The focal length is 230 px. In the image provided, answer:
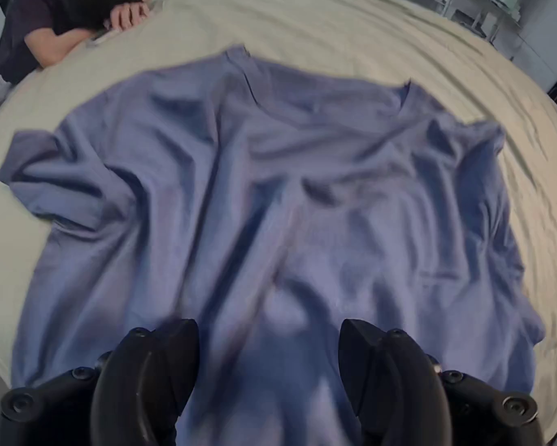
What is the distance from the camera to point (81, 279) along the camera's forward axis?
0.120 meters

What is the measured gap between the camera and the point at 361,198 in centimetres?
17.3

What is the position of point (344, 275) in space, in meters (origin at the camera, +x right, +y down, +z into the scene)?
(0.045, 0.036, 0.151)

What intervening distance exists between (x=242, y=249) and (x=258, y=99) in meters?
0.124

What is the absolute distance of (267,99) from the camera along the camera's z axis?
179 millimetres

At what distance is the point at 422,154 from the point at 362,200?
74 millimetres

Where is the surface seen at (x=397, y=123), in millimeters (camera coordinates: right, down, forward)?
(113, -94, 188)

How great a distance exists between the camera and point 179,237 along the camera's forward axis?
143 millimetres

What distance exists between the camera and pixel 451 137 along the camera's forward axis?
7.03 inches

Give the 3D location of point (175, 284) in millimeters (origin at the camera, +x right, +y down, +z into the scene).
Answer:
(-65, 39, 133)

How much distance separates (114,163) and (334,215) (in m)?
0.179

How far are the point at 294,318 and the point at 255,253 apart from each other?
49 mm

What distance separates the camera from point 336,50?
0.227 metres

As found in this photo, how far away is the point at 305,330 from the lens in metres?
0.136

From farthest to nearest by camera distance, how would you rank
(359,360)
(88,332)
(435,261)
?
(435,261), (88,332), (359,360)

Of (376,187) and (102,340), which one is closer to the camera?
(102,340)

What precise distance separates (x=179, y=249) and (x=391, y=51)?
1.187ft

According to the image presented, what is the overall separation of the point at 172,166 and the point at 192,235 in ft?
0.189

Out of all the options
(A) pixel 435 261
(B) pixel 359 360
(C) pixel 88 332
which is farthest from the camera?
(A) pixel 435 261

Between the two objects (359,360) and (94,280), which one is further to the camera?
(94,280)

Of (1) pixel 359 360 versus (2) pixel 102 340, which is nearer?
(1) pixel 359 360

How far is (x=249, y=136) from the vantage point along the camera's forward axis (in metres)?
0.172

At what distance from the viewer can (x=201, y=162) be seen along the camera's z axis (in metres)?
0.161
